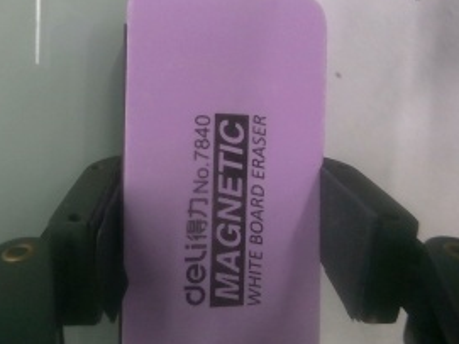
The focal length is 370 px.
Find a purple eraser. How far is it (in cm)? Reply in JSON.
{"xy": [227, 39], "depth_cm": 8.1}
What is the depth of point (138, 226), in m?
0.08
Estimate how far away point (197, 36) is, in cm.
8.0
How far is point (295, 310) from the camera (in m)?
0.08
